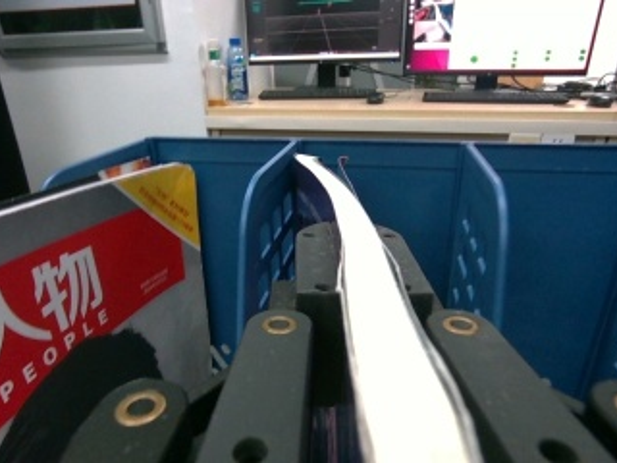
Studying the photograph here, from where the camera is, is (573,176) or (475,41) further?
(475,41)

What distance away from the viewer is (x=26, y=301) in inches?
5.75

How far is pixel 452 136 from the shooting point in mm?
1230

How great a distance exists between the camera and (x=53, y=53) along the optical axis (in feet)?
4.472

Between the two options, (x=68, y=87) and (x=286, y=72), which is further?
(x=286, y=72)

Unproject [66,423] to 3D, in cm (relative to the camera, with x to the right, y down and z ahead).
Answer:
(-9.4, 7.4, 16.1)

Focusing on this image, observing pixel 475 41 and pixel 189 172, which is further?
pixel 475 41

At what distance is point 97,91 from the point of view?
4.550 ft

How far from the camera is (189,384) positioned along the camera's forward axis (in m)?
0.250

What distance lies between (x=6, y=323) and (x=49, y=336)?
0.019 metres

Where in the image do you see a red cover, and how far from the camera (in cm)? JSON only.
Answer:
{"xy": [37, 319], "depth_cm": 15.1}

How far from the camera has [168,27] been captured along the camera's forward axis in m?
1.267

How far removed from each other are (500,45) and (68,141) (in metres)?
1.548

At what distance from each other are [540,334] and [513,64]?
4.886ft

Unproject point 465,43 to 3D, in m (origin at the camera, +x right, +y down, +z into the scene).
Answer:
(0.551, -0.659, 1.460)

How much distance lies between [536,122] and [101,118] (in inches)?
54.09

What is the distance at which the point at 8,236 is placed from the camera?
0.140 metres

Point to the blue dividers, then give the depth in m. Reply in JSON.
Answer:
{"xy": [263, 232], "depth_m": 0.162}

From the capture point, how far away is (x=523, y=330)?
0.229m
